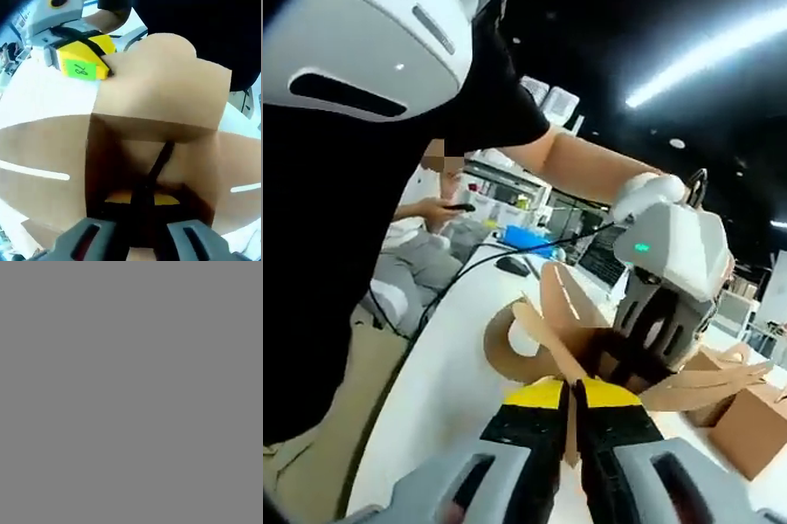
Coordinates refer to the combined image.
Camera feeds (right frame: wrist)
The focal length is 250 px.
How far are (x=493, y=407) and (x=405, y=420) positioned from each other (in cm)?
8.2

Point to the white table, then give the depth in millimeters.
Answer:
(445, 367), 225 millimeters

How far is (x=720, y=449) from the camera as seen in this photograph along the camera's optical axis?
15.3cm

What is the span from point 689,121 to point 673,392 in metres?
3.135

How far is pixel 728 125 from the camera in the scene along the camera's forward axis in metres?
1.660

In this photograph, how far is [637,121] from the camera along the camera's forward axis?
106.64 inches

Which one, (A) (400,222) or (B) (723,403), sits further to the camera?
(A) (400,222)

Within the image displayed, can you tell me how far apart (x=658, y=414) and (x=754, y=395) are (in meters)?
0.123

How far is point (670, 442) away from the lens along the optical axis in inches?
1.82

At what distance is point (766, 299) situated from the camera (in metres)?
2.906

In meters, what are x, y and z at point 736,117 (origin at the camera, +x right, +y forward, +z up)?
(2.040, 1.462, 1.521)

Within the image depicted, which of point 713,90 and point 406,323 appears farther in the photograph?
point 713,90

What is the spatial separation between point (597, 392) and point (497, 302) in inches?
14.47

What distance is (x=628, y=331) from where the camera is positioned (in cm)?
20.1

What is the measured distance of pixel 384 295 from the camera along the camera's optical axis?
0.442 m

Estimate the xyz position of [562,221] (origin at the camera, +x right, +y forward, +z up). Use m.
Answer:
(0.844, 5.651, 0.942)

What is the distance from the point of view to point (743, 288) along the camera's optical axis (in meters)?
3.623

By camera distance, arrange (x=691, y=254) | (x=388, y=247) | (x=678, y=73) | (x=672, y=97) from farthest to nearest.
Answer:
(x=672, y=97) > (x=678, y=73) > (x=388, y=247) > (x=691, y=254)
